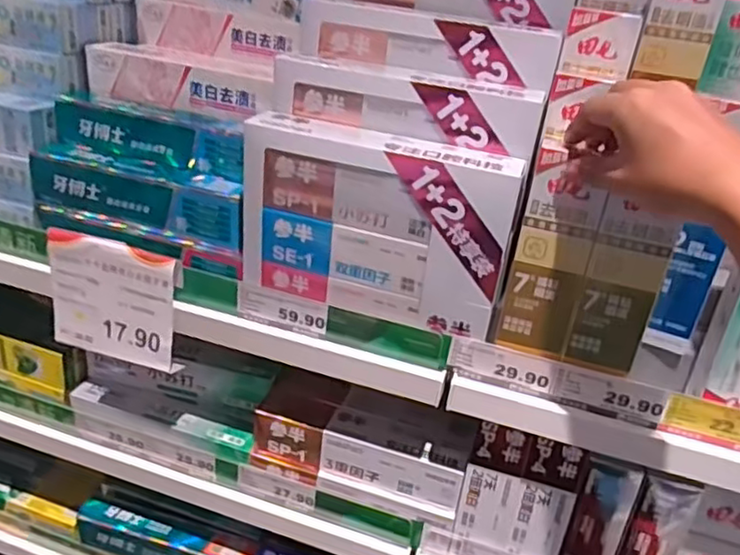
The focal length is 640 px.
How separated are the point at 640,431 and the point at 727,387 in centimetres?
7.4

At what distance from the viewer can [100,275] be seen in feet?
2.072

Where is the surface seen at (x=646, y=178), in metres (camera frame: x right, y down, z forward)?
(0.169, -0.061, 0.389)

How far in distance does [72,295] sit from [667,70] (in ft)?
1.980

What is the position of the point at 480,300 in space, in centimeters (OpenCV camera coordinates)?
(9.2, 2.0, 53.3)

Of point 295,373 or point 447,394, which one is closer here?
point 447,394

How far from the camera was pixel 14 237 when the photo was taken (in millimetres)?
672

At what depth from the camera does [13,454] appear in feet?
3.095

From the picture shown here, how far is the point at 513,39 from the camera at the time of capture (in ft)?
1.793

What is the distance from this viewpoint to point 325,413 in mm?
678

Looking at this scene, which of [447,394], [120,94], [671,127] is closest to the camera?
[671,127]

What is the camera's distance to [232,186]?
597mm

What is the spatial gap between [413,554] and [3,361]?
0.539 metres

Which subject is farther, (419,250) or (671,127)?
(419,250)

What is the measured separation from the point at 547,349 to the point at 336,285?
0.190m

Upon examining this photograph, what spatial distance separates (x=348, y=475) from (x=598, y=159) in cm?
41.4

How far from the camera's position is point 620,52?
51.9 cm

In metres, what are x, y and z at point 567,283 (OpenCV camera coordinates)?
(0.157, 0.005, 0.509)

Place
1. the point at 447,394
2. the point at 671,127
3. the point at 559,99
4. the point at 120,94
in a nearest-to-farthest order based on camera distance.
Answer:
the point at 671,127
the point at 559,99
the point at 447,394
the point at 120,94

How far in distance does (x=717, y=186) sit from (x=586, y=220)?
0.452ft

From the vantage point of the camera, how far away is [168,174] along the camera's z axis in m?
0.643

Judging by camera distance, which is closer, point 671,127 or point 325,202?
point 671,127

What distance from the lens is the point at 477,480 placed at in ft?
2.036
